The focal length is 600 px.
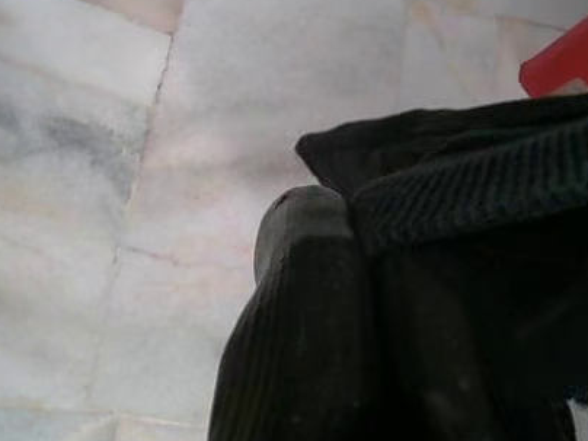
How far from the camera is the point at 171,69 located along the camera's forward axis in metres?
0.80

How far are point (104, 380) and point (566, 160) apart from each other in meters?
0.72

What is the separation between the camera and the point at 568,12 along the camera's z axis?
88.8cm

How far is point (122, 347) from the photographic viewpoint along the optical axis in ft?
2.36

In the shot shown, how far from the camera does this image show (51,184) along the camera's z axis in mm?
746

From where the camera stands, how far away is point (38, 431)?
69.1 cm

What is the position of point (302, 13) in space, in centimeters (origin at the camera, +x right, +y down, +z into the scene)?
(1.2, -30.1, 83.7)

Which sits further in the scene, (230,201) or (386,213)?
(230,201)

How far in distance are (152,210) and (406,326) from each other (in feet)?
2.36

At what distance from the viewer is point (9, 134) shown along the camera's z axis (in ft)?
2.47

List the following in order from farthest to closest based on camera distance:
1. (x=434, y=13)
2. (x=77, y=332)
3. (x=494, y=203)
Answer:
(x=434, y=13) > (x=77, y=332) > (x=494, y=203)

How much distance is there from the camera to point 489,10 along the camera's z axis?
874mm

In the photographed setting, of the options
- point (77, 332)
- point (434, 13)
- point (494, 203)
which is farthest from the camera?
point (434, 13)

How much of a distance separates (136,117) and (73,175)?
0.11 meters

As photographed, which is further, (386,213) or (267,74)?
(267,74)

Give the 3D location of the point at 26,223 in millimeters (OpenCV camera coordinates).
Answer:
(-329, 3, 734)

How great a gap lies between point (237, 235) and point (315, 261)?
700 mm

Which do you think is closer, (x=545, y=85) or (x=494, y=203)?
(x=494, y=203)

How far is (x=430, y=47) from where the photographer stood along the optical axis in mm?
850

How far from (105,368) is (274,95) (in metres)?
0.41

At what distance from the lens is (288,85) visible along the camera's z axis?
811 mm

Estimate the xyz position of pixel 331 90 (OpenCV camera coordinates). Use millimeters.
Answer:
(53, -183, 817)

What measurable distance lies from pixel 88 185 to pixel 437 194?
735mm
